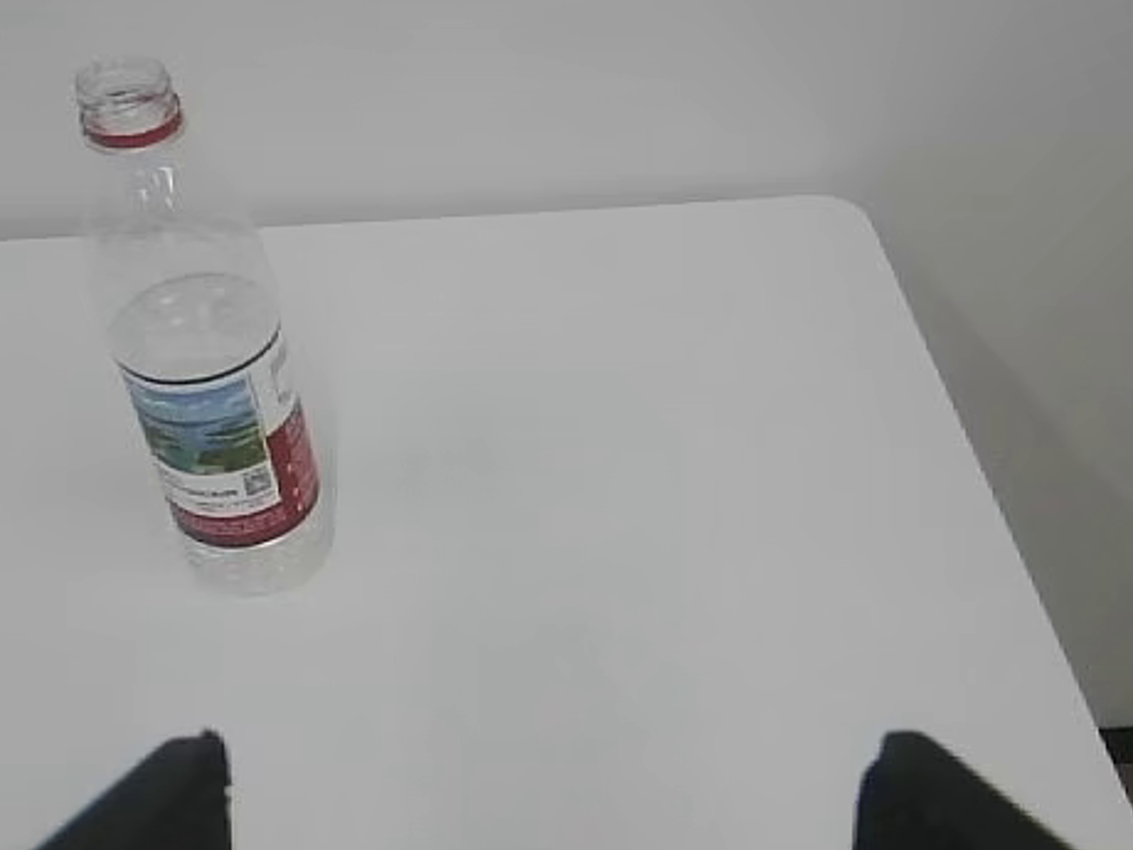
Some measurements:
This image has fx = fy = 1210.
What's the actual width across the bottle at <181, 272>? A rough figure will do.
6cm

